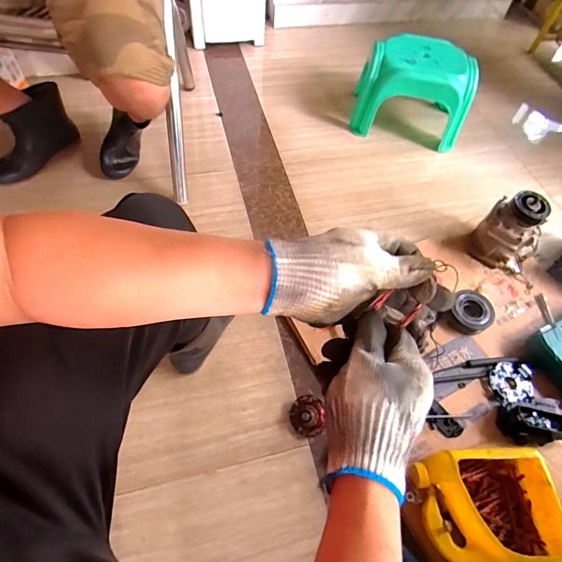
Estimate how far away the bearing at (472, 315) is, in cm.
89.0
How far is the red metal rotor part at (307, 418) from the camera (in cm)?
74.3
